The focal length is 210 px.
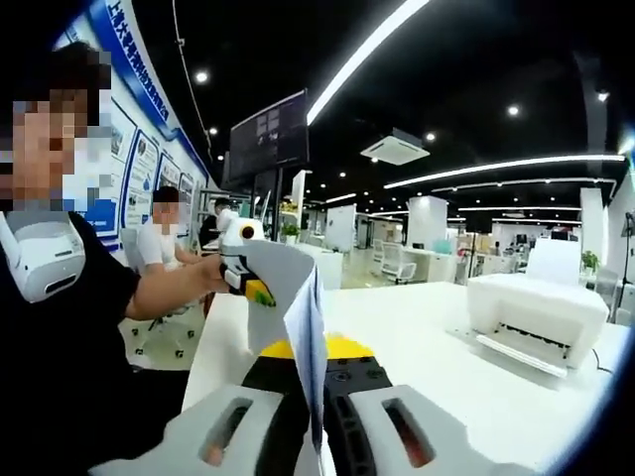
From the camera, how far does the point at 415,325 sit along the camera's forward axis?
19.12 inches

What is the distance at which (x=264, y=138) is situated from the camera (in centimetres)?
92.8

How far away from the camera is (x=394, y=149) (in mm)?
3072

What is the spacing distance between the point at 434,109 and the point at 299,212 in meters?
2.869

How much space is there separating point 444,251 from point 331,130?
3.279 meters

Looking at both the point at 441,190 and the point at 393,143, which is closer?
the point at 393,143

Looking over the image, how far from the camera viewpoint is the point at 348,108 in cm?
268.0

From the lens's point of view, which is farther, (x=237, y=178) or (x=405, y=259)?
(x=405, y=259)

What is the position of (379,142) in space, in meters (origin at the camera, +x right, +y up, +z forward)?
(1.002, 1.577, 2.955)

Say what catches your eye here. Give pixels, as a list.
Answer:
- person [60,297]
- printer [536,314]

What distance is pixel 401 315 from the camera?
1.847 feet

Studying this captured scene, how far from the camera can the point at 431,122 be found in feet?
8.400

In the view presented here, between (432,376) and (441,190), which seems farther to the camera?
(441,190)

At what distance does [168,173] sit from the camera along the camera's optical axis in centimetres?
238.1

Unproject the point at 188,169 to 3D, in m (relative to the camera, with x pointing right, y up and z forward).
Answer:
(-2.498, 1.408, 3.338)

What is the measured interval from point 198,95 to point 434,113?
357.8 cm

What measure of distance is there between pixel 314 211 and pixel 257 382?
512.6cm

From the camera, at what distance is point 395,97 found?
7.295 ft
